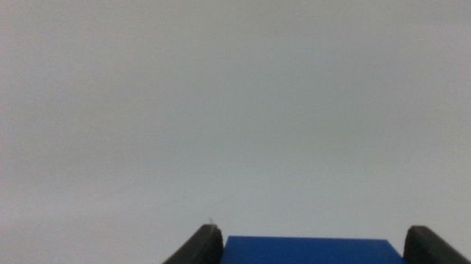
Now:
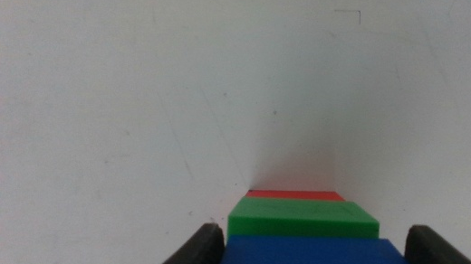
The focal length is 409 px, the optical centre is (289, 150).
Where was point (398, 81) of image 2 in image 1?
[38, 252]
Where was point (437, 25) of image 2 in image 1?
[69, 202]
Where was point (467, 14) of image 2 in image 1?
[97, 190]
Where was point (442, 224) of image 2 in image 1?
out of view
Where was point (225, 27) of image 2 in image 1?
out of view
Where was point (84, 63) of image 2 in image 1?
out of view
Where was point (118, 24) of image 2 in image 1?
out of view
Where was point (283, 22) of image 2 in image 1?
out of view
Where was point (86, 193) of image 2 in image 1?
out of view
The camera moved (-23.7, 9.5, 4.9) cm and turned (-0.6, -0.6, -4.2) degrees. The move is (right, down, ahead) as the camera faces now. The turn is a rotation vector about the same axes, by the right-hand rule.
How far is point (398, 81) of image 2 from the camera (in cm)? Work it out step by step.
In image 1: (38, 252)
Lens distortion: small
Corrected for the turn = (38, 252) rotated by (0.6, 0.6, 4.2) degrees = (38, 229)
Parallax in x = 38 - 398 = -360 px
Pixels from centre = 38 - 289 = -251 px
Depth = (focal length · move right - pixels from centre · move ahead) / parallax = (409 · (-23.7) - (-251) · 4.9) / (-360) = (-9693.3 - (-1229.9)) / (-360) = -8463.4 / (-360) = 23.5 cm
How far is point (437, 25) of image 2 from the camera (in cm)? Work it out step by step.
In image 1: (69, 202)
Lens distortion: small
Corrected for the turn = (69, 202) rotated by (0.6, 0.6, 4.2) degrees = (72, 181)
Parallax in x = 72 - 437 = -365 px
Pixels from centre = 72 - 289 = -217 px
Depth = (focal length · move right - pixels from centre · move ahead) / parallax = (409 · (-23.7) - (-217) · 4.9) / (-365) = (-9693.3 - (-1063.3)) / (-365) = -8630 / (-365) = 23.6 cm
